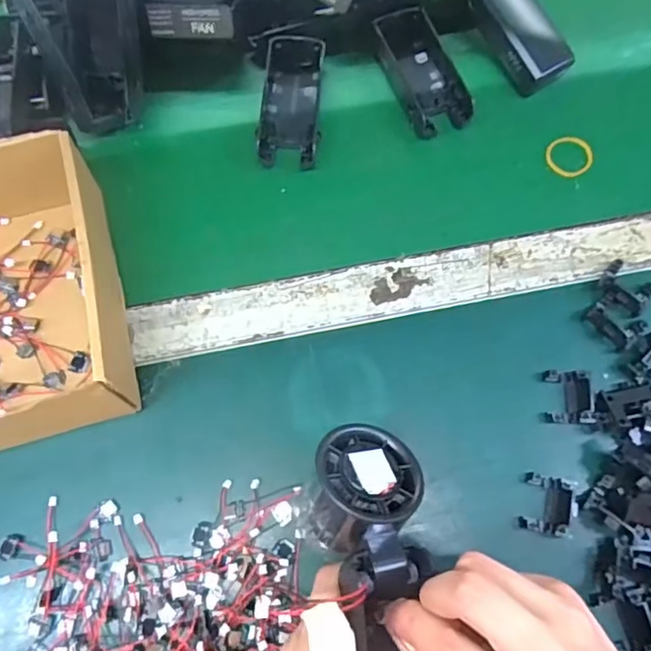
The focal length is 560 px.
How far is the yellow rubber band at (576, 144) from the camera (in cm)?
44.6
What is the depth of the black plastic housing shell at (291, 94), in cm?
44.3
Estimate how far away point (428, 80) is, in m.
0.440
